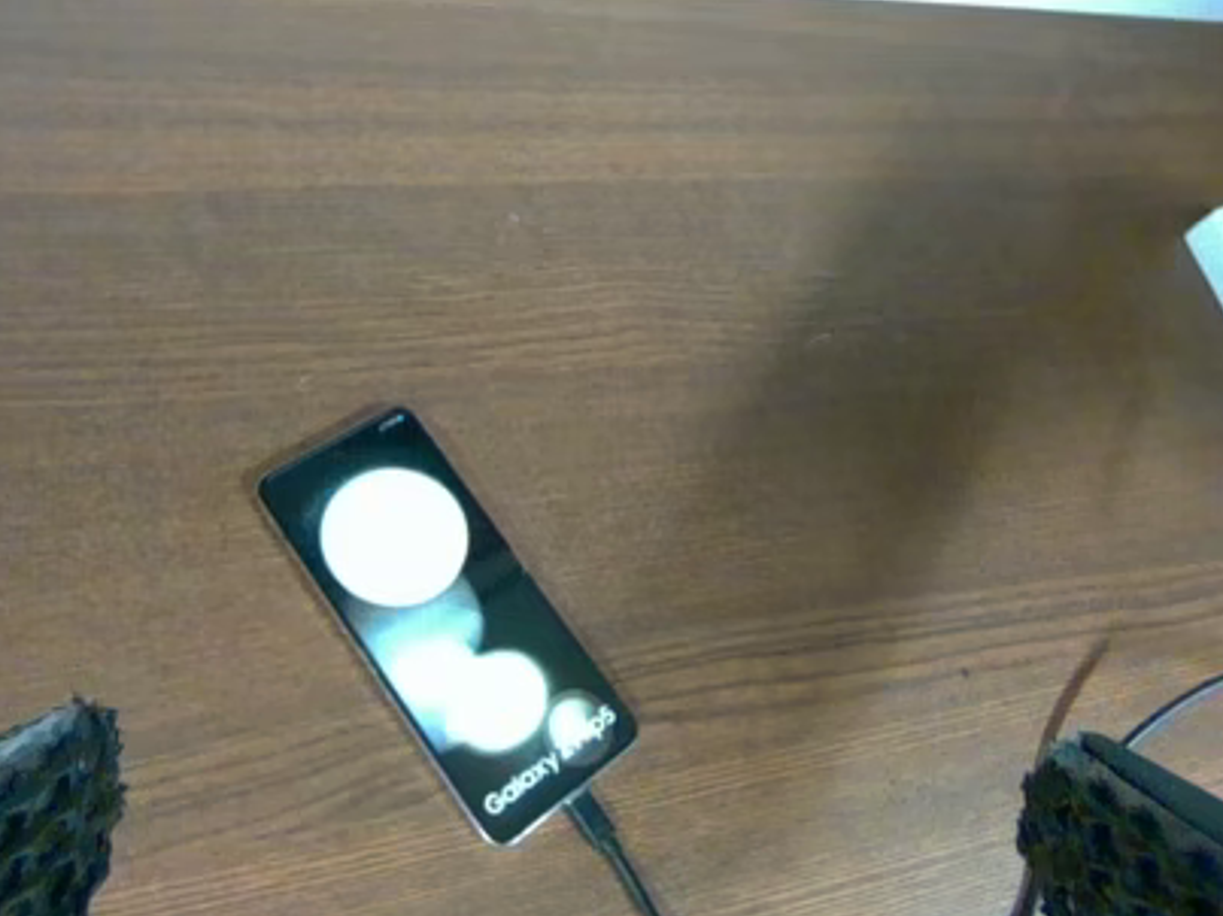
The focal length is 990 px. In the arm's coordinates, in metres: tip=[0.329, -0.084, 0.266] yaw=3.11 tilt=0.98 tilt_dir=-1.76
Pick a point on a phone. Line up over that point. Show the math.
Phone: pixel (474, 653)
Spot straight below the gripper: (387, 913)
Error right in the picture: about 0.023 m
Error up in the picture: about 0.090 m
Picture right, in the arm's axes = (cos(yaw), sin(yaw)) = (cos(3.11), sin(3.11)) = (-1.000, 0.032)
Picture up, in the arm's axes = (-sin(yaw), cos(yaw)) = (-0.032, -1.000)
Move = error right * picture right + error up * picture up = 0.023 * (-1.000, 0.032) + 0.090 * (-0.032, -1.000) = (-0.026, -0.089) m
New position = tip + move = (0.329, -0.084) + (-0.026, -0.089) = (0.303, -0.173) m
Length of the move = sqrt((-0.026)^2 + (-0.089)^2) = 0.093 m
Already lined up (within 0.02 m)? 0.093 >= 0.02, so no
